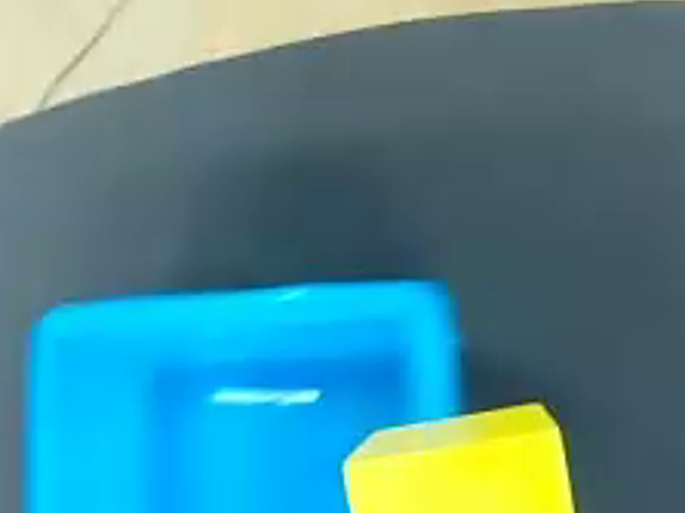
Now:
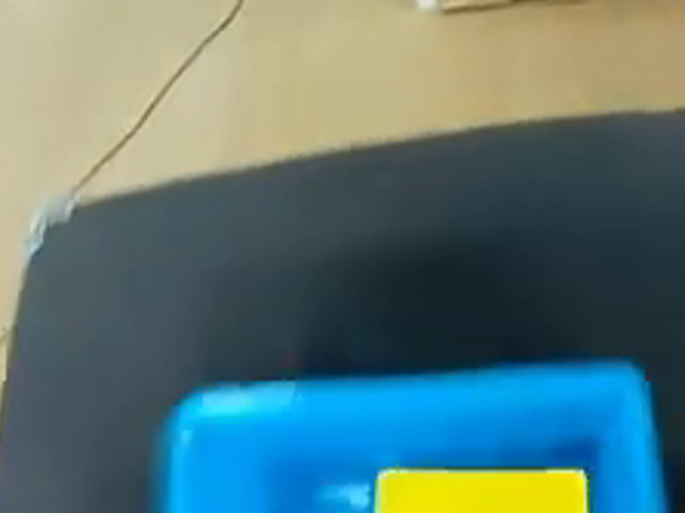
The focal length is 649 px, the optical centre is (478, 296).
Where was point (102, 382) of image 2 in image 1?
[17, 300]
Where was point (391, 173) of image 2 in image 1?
[271, 85]
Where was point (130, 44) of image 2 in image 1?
out of view
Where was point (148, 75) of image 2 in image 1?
out of view
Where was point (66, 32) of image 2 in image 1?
out of view
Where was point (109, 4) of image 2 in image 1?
out of view
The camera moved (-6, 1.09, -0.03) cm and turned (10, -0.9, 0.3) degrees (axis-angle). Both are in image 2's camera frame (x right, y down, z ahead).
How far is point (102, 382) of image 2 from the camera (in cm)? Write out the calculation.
Match in image 1: (17, 300)
Lens distortion: too large to triangulate
Estimated depth ≈ 30.9 cm
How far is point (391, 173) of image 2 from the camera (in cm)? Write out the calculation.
Match in image 1: (271, 85)
Lens distortion: too large to triangulate
Estimated depth ≈ 34.0 cm
